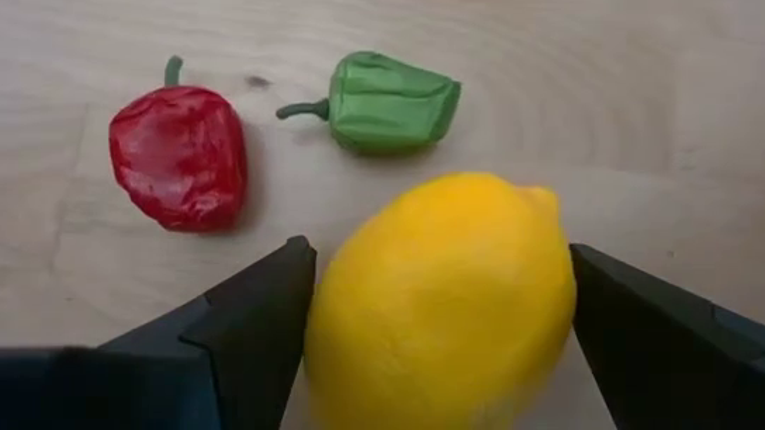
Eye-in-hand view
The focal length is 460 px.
If the image were mirrored left-to-right, which side would the small red pepper at pixel x=177, y=141 be on relative to the yellow fruit at pixel x=443, y=309, left or right? Answer in JSON.

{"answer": "right"}

Which way, right or left in the image, would the green pepper at pixel x=387, y=108 be shoved if the small red pepper at pixel x=177, y=141 were pushed straight into it? Answer in JSON.

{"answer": "right"}

With image rows numbered from the top starting at zero, is the row number of the small red pepper at pixel x=177, y=141 smaller than that of the yellow fruit at pixel x=443, y=309? Answer in JSON.

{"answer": "yes"}

